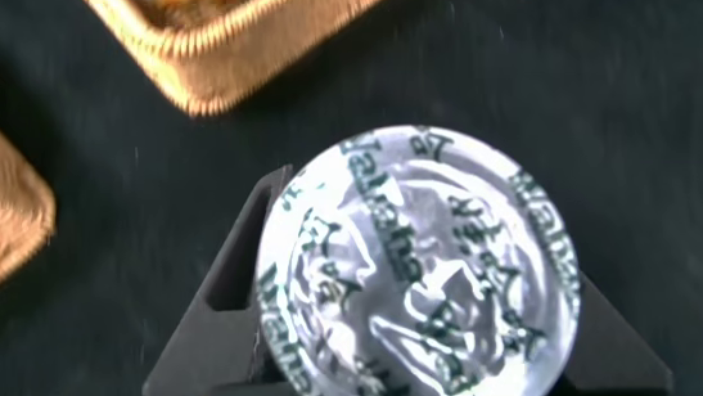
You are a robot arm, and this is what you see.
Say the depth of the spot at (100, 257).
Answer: 21.8 cm
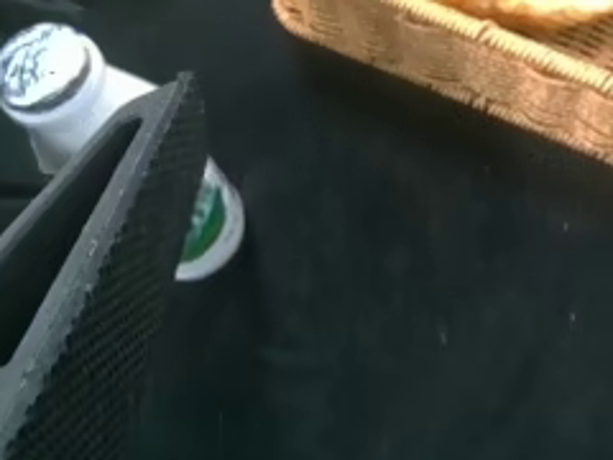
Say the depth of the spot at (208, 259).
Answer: 37.5 cm
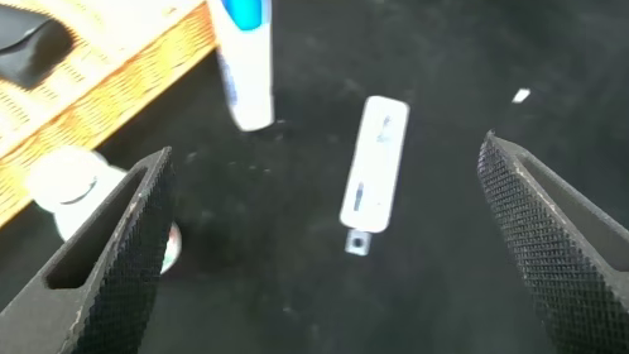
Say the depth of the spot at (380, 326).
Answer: 30.1 cm
